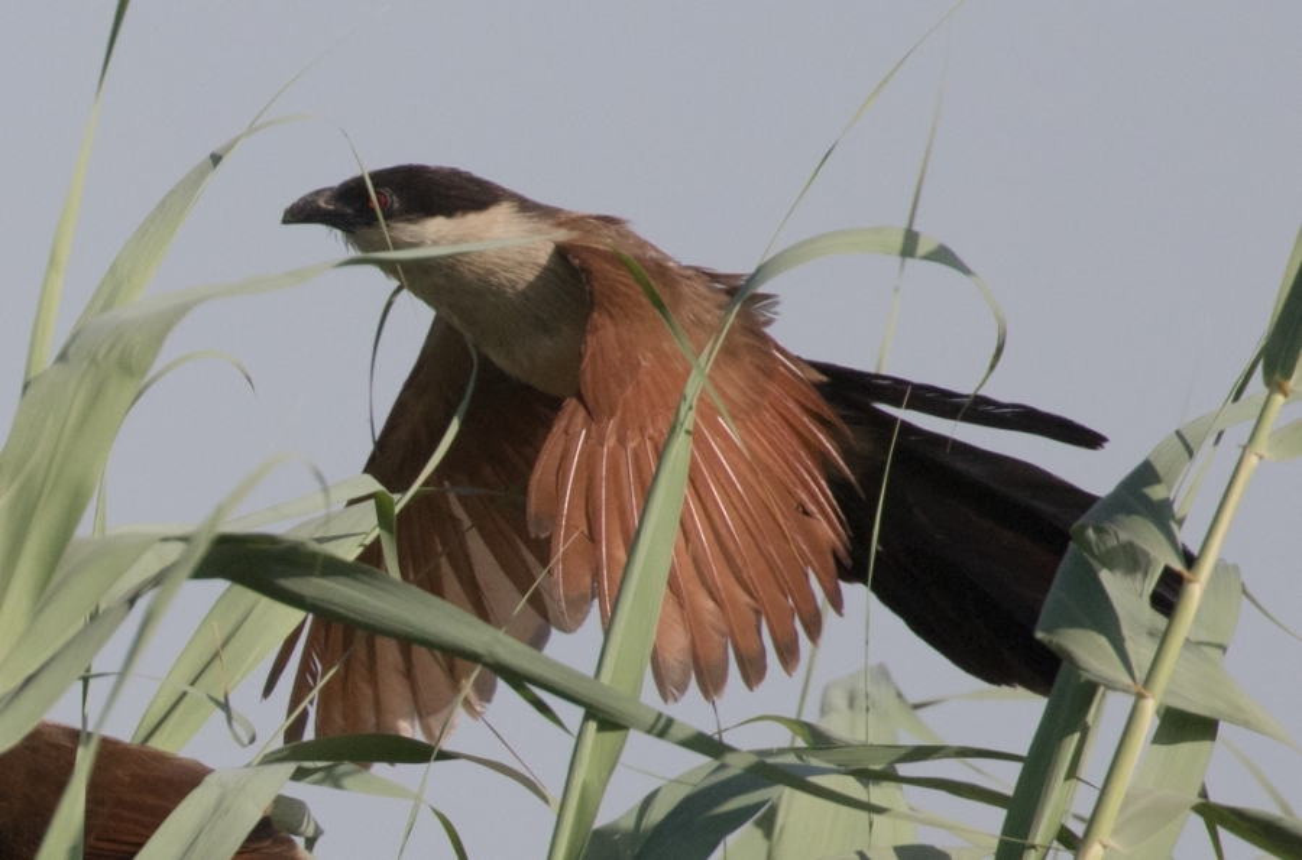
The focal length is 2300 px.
### What's the camera depth reading for the spot at pixel (521, 425) (mm)? Return JSON.
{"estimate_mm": 1022}

### whether the spot at pixel (504, 518) is farther from the viewer than the bird located at (603, 454)
Return JSON.
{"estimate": true}

### Any idea how far the bird located at (603, 454) is from the spot at pixel (611, 544) (mm)? Return JSON.
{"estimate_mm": 40}

### Estimate the real-world distance between the spot at pixel (787, 445) and the spot at pixel (521, 425). Answer in mm. Return JSON.
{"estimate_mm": 196}

